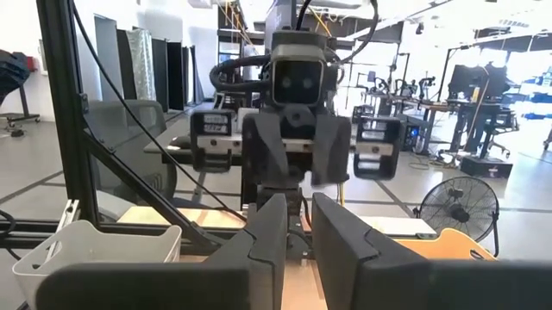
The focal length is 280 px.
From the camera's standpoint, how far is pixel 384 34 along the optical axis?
4.673m

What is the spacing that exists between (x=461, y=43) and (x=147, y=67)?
5159 millimetres

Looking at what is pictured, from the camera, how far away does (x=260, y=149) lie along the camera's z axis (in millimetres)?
219

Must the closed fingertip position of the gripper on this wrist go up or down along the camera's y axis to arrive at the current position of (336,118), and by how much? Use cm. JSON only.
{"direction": "up", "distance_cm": 4.9}

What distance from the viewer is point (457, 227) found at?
194.9cm

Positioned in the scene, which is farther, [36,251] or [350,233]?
[36,251]

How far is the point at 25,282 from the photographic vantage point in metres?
0.356

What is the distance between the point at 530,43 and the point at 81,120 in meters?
5.862

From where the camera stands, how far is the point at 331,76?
0.257 metres

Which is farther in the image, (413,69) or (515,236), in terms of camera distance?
(413,69)

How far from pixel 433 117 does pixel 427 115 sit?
149 mm

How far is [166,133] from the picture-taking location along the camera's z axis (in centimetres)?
112.8

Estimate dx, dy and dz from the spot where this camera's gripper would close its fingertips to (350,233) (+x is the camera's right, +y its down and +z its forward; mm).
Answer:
(9, 1, -38)

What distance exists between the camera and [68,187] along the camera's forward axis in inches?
18.93

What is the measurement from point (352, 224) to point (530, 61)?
5899mm

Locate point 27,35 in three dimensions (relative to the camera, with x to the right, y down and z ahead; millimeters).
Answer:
(-3903, -1920, 4389)

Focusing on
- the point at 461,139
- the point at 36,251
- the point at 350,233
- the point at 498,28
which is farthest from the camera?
the point at 498,28

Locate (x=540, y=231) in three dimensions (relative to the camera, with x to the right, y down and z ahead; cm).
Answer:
(235.0, 65.7, 243.4)

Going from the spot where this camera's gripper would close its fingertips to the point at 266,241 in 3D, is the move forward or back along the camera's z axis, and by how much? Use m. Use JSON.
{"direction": "back", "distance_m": 0.043}

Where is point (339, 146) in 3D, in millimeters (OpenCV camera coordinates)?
(52, -8, 222)

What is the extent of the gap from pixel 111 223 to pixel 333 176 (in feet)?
1.725

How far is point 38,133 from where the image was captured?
14.327 feet

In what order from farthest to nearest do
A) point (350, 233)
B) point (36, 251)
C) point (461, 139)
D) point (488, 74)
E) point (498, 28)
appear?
1. point (498, 28)
2. point (461, 139)
3. point (488, 74)
4. point (36, 251)
5. point (350, 233)

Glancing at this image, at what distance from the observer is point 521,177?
146.75 inches

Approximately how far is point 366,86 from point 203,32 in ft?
9.977

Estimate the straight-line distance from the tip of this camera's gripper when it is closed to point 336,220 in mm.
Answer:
30

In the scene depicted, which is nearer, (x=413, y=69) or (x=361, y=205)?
(x=361, y=205)
